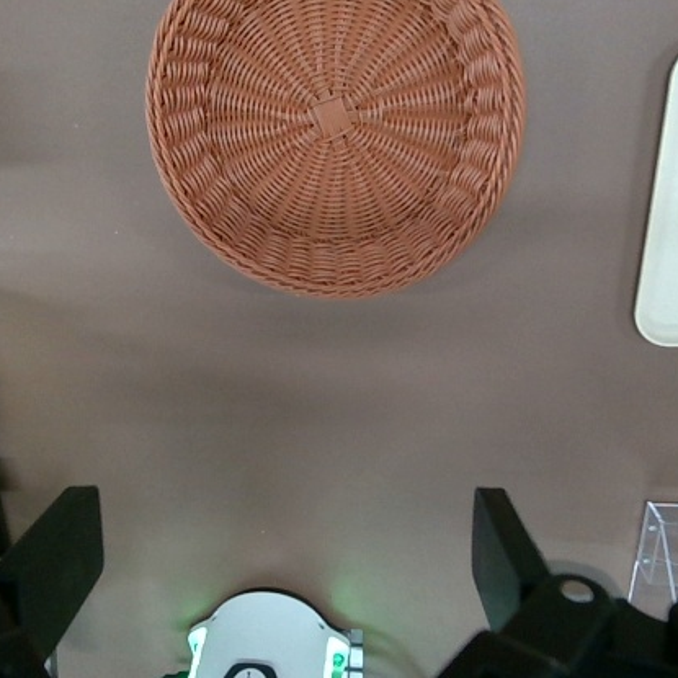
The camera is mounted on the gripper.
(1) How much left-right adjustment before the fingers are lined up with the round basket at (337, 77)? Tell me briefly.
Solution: 1.3 centimeters right to line up with the round basket at (337, 77).
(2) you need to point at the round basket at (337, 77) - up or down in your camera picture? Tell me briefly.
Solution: The gripper should go up.
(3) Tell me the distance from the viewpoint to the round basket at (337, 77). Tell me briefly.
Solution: I'd estimate 52.2 centimeters.
